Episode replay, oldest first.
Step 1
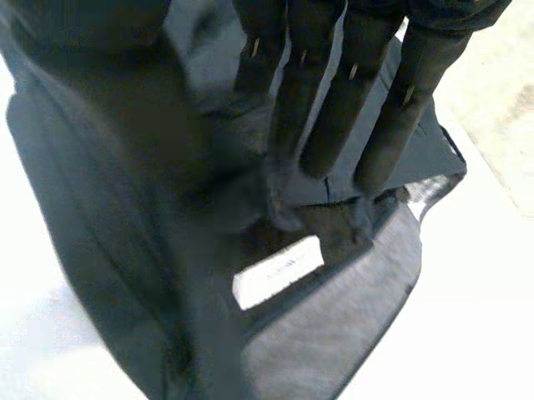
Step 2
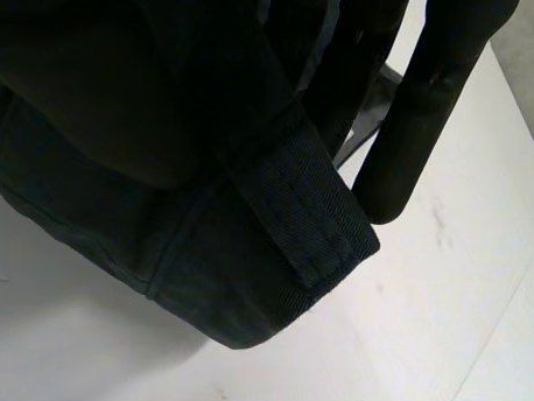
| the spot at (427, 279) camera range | 360mm. |
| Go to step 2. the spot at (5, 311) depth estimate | 158mm. |
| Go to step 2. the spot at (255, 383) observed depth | 222mm. |
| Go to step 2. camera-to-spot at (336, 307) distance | 278mm. |
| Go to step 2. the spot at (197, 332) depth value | 208mm. |
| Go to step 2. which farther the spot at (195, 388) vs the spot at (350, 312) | The spot at (350, 312). |
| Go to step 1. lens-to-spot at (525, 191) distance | 575mm. |
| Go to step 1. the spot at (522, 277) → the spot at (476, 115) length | 349mm. |
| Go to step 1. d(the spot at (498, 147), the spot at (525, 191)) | 90mm. |
